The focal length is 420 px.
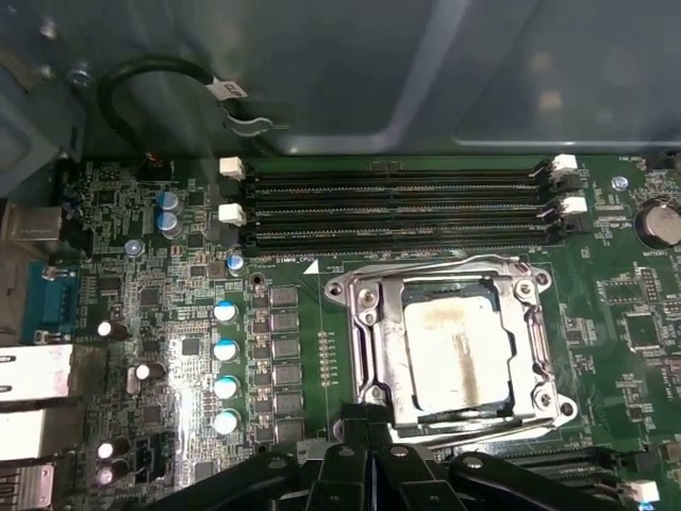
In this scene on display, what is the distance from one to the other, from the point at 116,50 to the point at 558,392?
0.210m

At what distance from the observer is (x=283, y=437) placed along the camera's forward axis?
161 millimetres

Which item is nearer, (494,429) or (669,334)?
(494,429)

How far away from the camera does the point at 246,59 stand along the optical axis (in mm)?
141

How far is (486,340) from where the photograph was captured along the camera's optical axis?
0.174 meters

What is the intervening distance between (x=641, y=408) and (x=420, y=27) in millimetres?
181

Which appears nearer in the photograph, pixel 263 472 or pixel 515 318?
pixel 263 472

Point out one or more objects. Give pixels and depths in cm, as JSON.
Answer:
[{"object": "cpu", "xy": [452, 353], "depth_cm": 17.1}]

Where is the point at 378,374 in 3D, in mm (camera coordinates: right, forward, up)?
(16, 167, -45)

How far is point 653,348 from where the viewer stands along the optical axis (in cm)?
19.0

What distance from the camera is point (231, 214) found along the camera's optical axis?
0.539 ft

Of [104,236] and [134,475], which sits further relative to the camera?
[104,236]

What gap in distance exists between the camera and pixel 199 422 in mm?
161

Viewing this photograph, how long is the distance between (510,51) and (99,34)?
0.130 meters

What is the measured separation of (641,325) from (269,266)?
0.563ft

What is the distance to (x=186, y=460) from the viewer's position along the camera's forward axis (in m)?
0.157

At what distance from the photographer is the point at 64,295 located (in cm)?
16.2

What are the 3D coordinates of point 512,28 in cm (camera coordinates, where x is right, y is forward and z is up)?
(5.5, 13.2, 7.4)
